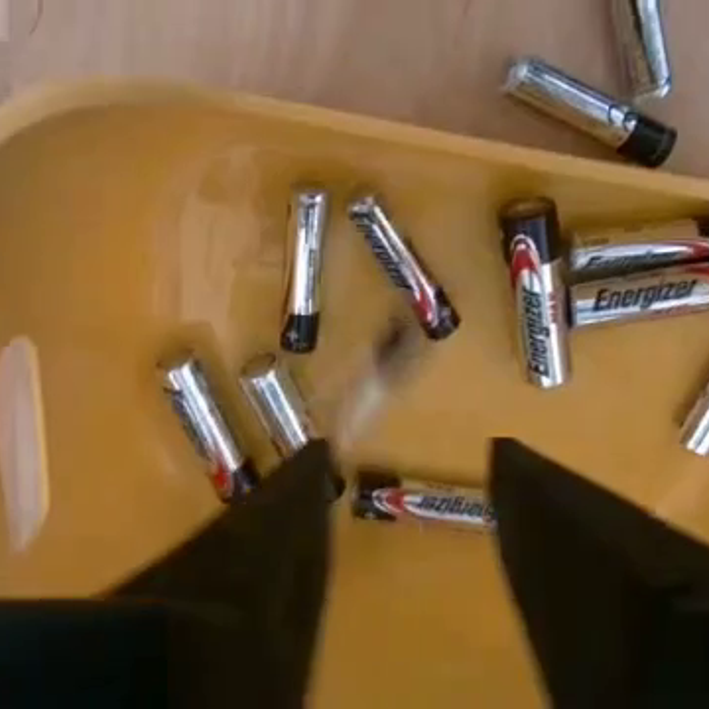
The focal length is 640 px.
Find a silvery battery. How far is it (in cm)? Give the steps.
Location: (302, 304)
Endpoints: (297, 352), (309, 189)
Size in pixels = sqrt((309 - 297)**2 + (352 - 189)**2) = 163 px
Real size ~ 4.1 cm
Distance = focal length * real size / size in pixels = 640 * 4.1 / 163 = 16.1 cm
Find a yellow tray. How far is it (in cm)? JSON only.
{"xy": [152, 233], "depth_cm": 15.2}
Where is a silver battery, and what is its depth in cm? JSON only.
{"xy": [639, 28], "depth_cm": 13.1}
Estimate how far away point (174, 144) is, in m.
0.141
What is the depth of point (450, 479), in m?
0.191
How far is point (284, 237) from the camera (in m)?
0.154
